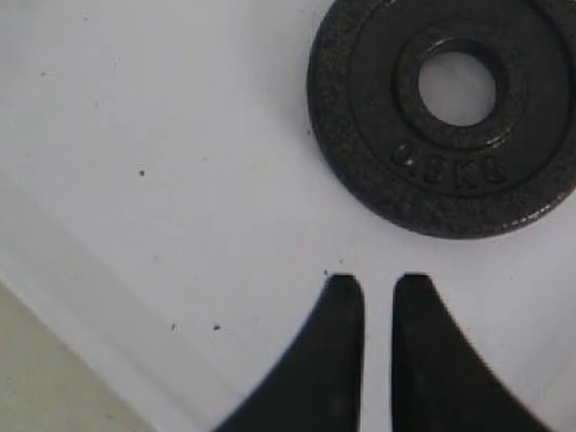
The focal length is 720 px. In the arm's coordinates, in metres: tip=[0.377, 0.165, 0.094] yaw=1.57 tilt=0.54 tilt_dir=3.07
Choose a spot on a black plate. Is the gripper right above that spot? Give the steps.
Black plate: pixel (460, 88)
Where the gripper would land: (366, 295)
Error right in the picture ≈ 0.028 m
Error up in the picture ≈ 0.065 m
Picture right, in the arm's axes = (cos(yaw), sin(yaw)) = (cos(1.57), sin(1.57)) = (0.001, 1.000)
Picture up, in the arm's axes = (-sin(yaw), cos(yaw)) = (-1.000, 0.001)
Move = error right · picture right + error up · picture up = 0.028 · (0.001, 1.000) + 0.065 · (-1.000, 0.001) = (-0.065, 0.028) m
Goal = tip + move = (0.377, 0.165) + (-0.065, 0.028) = (0.312, 0.193) m
Length of the move = √((-0.065)² + 0.028²) = 0.071 m
Lined up (within 0.02 m)? 0.071 ≥ 0.02, so no
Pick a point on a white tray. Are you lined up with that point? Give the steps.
White tray: pixel (116, 30)
Where the gripper would land: (366, 295)
Error right in the picture ≈ -0.080 m
Error up in the picture ≈ 0.080 m
Picture right, in the arm's axes = (cos(yaw), sin(yaw)) = (cos(1.57), sin(1.57)) = (0.001, 1.000)
Picture up, in the arm's axes = (-sin(yaw), cos(yaw)) = (-1.000, 0.001)
Move = error right · picture right + error up · picture up = -0.080 · (0.001, 1.000) + 0.080 · (-1.000, 0.001) = (-0.080, -0.080) m
Goal = tip + move = (0.377, 0.165) + (-0.080, -0.080) = (0.297, 0.085) m
Length of the move = √((-0.080)² + (-0.080)²) = 0.113 m
Lined up (within 0.02 m)? 0.113 ≥ 0.02, so no
